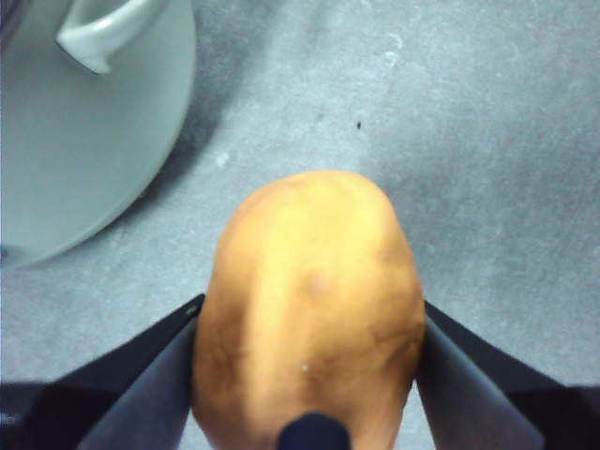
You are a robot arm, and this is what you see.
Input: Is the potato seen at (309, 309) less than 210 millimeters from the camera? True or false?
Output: true
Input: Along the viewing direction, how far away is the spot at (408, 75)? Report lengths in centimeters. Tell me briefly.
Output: From the lens, the spot at (408, 75) is about 25.8 centimeters away.
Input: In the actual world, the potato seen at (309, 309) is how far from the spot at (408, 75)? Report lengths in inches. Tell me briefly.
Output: The potato seen at (309, 309) and the spot at (408, 75) are 8.4 inches apart.
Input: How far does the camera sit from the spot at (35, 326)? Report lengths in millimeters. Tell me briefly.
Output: The camera sees the spot at (35, 326) at a depth of 263 millimeters.
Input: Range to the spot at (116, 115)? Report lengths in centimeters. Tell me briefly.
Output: Along the camera's viewing axis, the spot at (116, 115) is 19.0 centimeters out.
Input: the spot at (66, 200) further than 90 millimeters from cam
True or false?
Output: true
